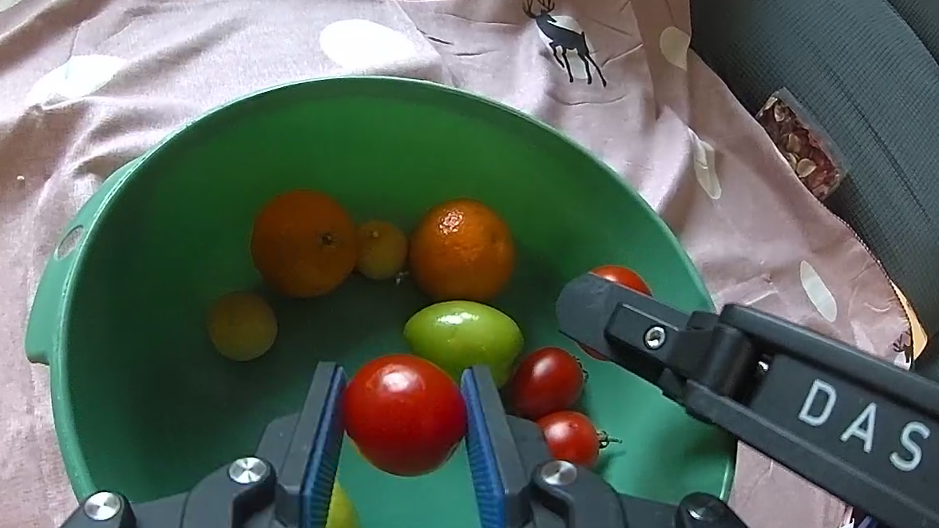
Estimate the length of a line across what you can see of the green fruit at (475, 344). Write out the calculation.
Real span ≈ 4.3 cm
Endpoints: (415, 314), (515, 364)
Span in the image = √((515 - 415)² + (364 - 314)²) = 112 px
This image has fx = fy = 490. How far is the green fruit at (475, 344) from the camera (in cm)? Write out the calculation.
Depth = focal length · real span / span in the image = 490 · 4.3 / 112 = 18.8 cm
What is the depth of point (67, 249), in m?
0.11
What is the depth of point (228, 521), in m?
0.06
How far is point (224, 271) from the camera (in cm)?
17.7
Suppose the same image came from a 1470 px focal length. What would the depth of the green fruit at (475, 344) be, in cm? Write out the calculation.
Depth = focal length · real span / span in the image = 1470 · 4.3 / 112 = 56.4 cm
